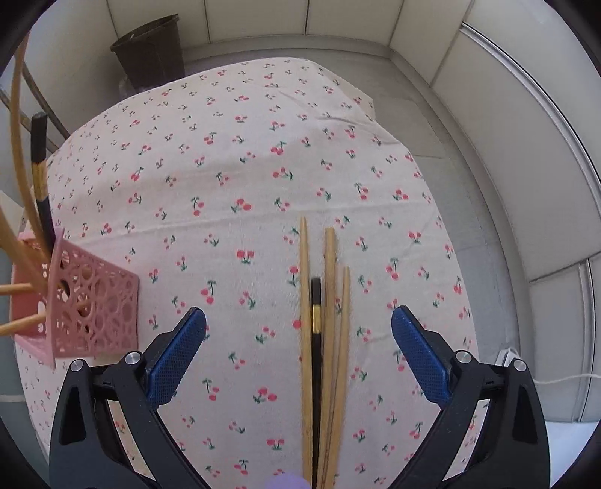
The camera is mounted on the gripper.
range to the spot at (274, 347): 16 cm.
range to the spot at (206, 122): 22 cm.
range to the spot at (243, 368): 15 cm.
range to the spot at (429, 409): 14 cm.
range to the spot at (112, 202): 18 cm.
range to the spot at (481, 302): 45 cm.
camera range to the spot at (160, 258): 18 cm.
